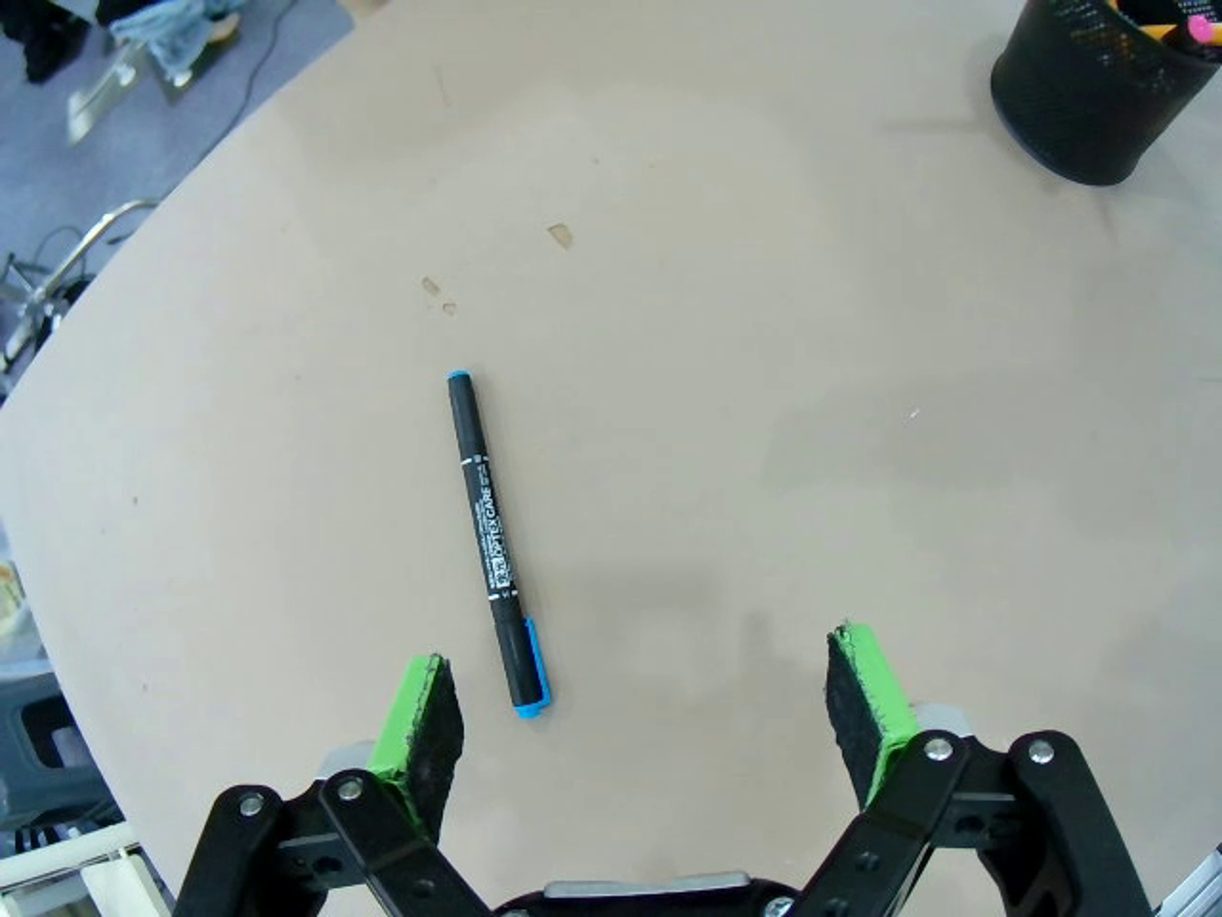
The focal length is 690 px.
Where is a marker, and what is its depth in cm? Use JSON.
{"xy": [495, 547], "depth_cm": 24.8}
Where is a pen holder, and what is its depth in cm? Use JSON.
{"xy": [1106, 88], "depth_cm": 17.2}
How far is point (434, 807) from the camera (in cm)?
11.3
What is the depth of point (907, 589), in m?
0.231
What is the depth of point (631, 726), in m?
0.243
